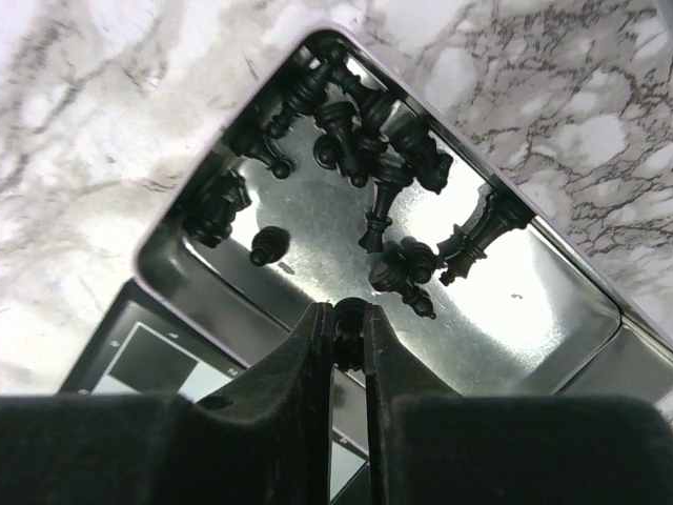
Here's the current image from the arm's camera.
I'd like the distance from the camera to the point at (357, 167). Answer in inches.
7.2
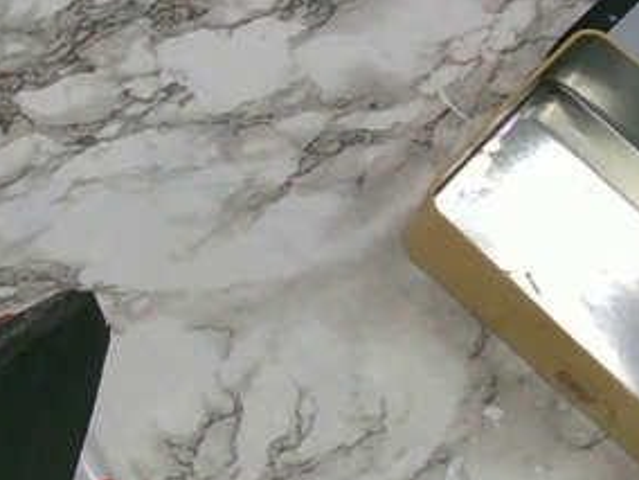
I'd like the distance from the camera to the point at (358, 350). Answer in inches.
15.4
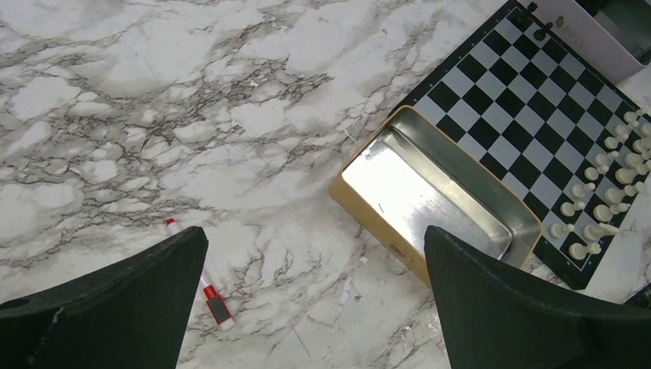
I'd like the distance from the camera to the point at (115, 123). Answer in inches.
14.4
